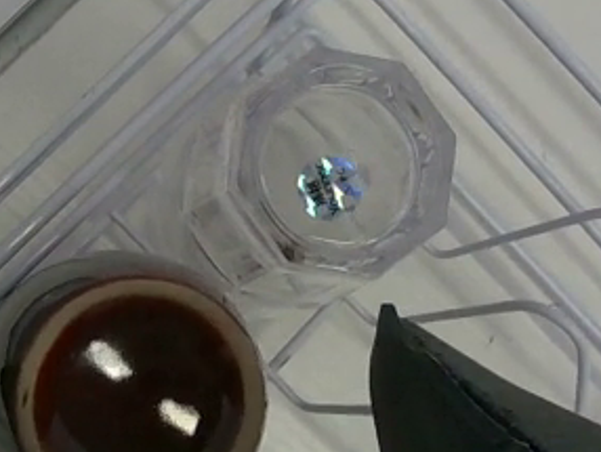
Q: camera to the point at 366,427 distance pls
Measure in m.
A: about 0.259 meters
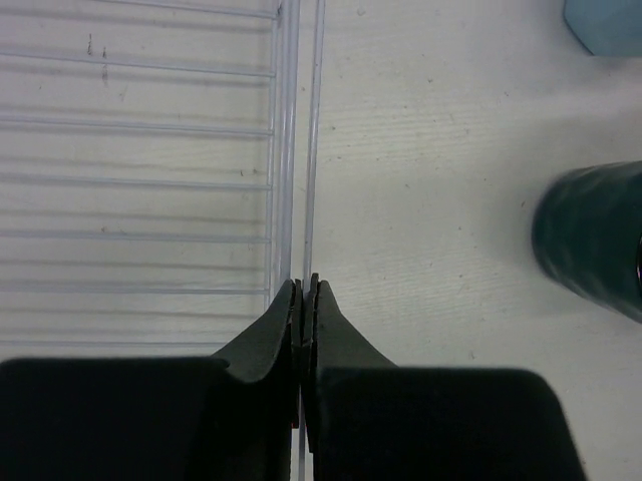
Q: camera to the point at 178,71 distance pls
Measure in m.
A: about 0.218 meters
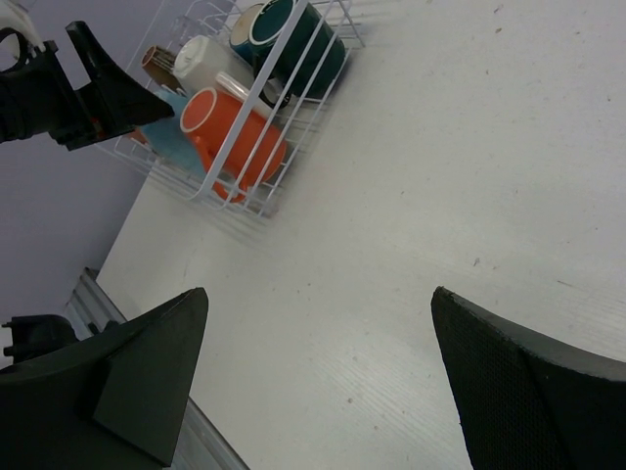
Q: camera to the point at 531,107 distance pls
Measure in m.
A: about 0.319 meters
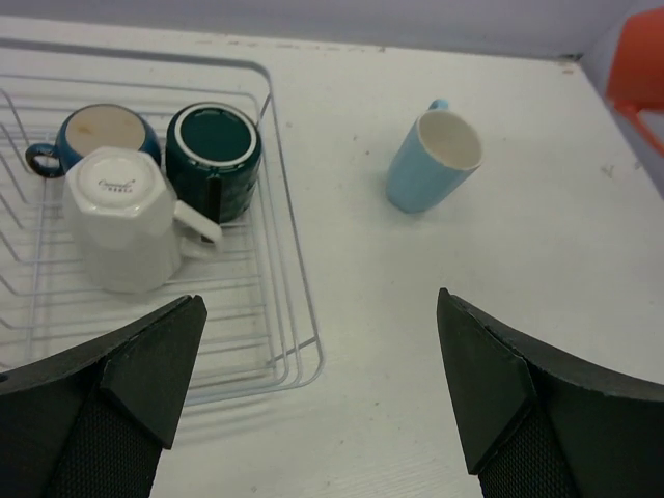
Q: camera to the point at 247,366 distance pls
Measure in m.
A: about 0.377 meters
